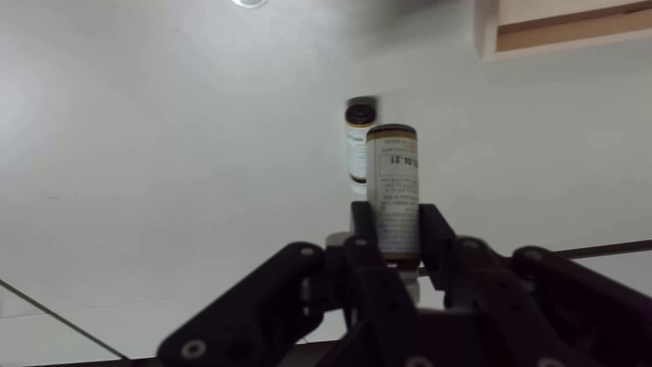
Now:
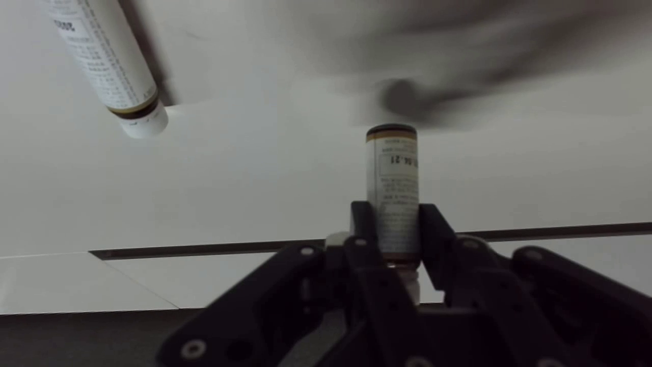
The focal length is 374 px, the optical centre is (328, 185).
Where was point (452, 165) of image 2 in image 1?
[542, 202]
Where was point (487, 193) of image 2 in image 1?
[566, 220]
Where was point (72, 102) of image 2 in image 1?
[316, 177]
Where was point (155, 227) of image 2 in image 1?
hidden
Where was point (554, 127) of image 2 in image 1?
[607, 172]
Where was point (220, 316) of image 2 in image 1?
on the gripper
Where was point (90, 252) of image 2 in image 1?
hidden
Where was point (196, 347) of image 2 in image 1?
on the gripper
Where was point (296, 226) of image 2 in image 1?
hidden
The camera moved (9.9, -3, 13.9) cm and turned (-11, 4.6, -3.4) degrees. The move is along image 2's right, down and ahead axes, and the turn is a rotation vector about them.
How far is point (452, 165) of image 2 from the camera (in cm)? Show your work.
Same point in image 1: (542, 202)
Lens distortion: small
With the camera's turn undone = (542, 202) rotated by (11, -4.6, 3.4) degrees = (506, 142)
Disparity in x = 506 - 452 = 54 px
Pixels from centre = 506 - 328 = 178 px
Depth = (focal length * move right - pixels from centre * move ahead) / disparity = (374 * 9.9 - 178 * 13.9) / 54 = (3702.6 - 2474.2) / 54 = 1228.4 / 54 = 22.7 cm
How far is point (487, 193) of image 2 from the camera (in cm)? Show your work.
Same point in image 1: (566, 220)
Lens distortion: small
With the camera's turn undone = (566, 220) rotated by (11, -4.6, 3.4) degrees = (525, 161)
Disparity in x = 525 - 487 = 38 px
Pixels from centre = 525 - 328 = 197 px
Depth = (focal length * move right - pixels from centre * move ahead) / disparity = (374 * 9.9 - 197 * 13.9) / 38 = (3702.6 - 2738.3) / 38 = 964.3 / 38 = 25.4 cm
